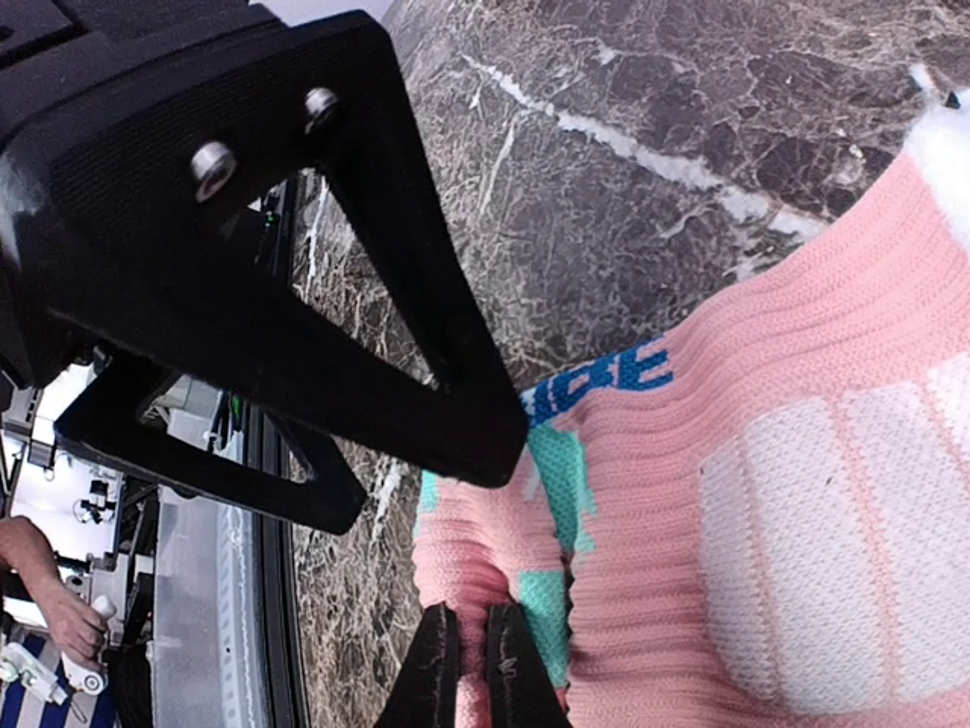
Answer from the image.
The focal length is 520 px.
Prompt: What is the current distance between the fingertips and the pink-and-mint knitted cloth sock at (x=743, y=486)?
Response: It's 5.9 centimetres.

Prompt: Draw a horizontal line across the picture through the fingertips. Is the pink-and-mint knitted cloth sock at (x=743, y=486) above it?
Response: Yes.

